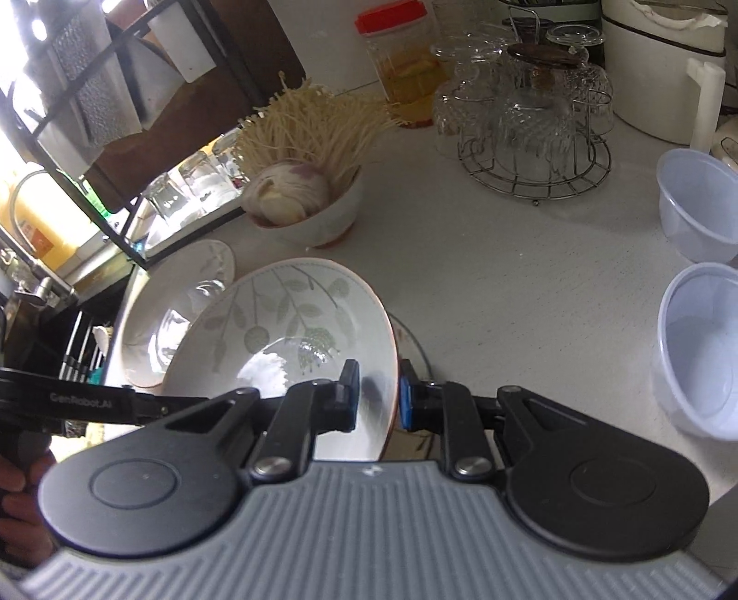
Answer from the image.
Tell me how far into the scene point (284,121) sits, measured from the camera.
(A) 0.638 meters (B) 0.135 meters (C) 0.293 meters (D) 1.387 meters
C

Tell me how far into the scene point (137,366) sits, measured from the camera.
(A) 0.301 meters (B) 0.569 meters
A

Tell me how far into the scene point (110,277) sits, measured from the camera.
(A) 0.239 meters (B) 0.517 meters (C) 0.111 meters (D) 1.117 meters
B

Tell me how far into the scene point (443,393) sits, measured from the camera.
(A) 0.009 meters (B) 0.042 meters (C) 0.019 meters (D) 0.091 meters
D

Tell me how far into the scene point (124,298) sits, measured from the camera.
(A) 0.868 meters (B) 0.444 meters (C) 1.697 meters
B

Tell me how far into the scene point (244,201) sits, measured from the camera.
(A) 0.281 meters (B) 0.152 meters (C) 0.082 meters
A

